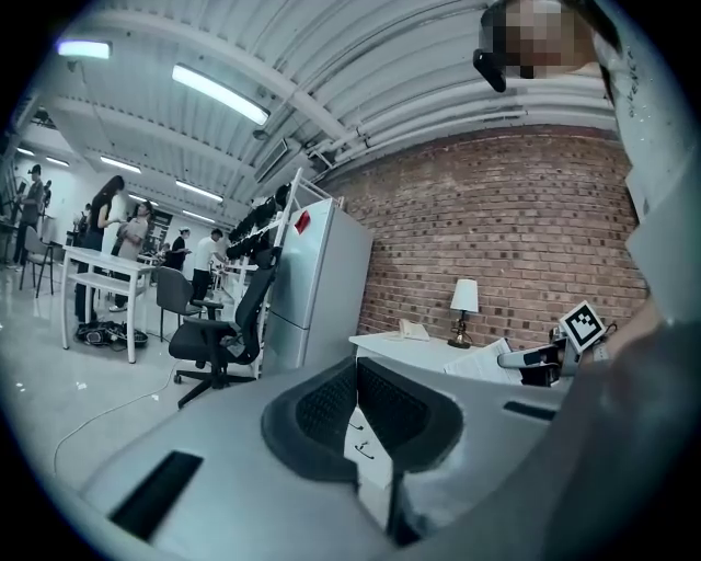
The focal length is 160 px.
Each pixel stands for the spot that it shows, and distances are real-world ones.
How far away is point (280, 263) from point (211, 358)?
0.82m

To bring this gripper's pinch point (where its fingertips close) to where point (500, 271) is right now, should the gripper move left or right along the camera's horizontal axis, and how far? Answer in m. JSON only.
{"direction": "right", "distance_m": 0.896}

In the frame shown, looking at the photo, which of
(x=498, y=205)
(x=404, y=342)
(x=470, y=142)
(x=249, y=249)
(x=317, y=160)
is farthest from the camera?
(x=317, y=160)

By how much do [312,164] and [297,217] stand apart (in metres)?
1.31

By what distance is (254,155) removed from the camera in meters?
2.19

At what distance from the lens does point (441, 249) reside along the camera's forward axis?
1079 mm

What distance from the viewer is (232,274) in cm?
210.9

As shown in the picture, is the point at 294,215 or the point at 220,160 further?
the point at 220,160

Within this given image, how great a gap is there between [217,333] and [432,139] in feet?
7.60

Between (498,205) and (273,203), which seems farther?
(273,203)

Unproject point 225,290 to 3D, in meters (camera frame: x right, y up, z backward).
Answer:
(-2.137, -0.226, -2.374)

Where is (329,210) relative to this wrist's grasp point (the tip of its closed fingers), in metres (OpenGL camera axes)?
(-0.153, 0.475, -0.883)

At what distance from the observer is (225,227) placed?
4.14 meters

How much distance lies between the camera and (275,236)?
1.45 metres

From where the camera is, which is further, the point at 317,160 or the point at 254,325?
the point at 317,160

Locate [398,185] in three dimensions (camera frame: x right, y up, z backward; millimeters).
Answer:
(437, 875, -1423)

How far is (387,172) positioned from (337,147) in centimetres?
63.2

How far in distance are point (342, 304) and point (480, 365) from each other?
97.3 cm

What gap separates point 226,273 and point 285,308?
6.676 ft

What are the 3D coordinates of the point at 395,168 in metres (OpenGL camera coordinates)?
(0.447, 1.120, -1.479)

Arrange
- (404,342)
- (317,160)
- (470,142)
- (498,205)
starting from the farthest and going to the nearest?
(317,160)
(470,142)
(498,205)
(404,342)

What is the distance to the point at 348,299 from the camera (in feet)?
4.00

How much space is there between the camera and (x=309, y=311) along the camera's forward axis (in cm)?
94.6

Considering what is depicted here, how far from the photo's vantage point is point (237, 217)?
166.64 inches

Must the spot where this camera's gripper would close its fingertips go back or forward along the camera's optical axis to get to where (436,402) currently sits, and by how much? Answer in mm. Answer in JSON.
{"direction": "back", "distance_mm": 56}

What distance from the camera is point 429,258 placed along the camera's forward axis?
112.5 cm

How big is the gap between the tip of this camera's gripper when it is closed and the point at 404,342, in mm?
772
